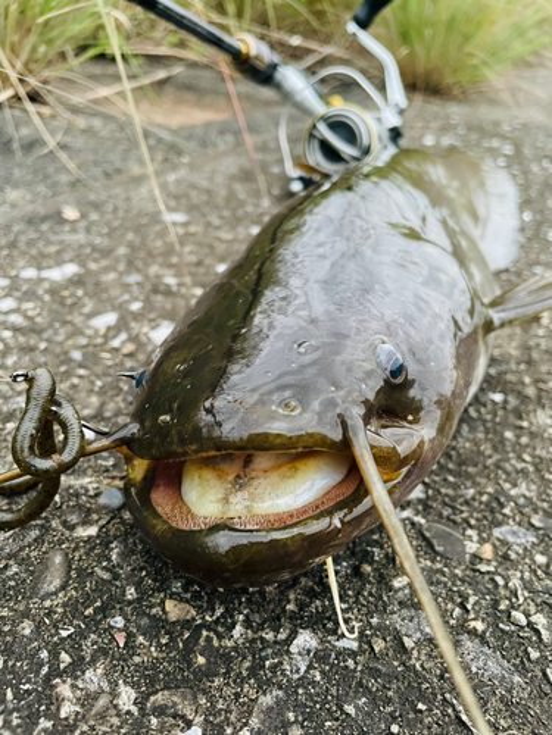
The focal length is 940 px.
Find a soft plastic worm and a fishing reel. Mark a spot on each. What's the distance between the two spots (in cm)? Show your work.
Soft plastic worm: at (37, 422), depth ≈ 30.1 cm
Fishing reel: at (342, 118), depth ≈ 57.1 cm
Gap in the image plane ≈ 20.5 cm
Depth gap = 57.1 - 30.1 = 27.0 cm
Straight-line distance = √(gap in the image plane² + depth gap²) = √(20.5² + 27.0²) = 33.9 cm
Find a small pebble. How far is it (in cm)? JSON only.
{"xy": [52, 574], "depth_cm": 34.0}
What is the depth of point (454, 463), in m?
0.42
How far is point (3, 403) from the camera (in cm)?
41.7
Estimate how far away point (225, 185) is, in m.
0.67
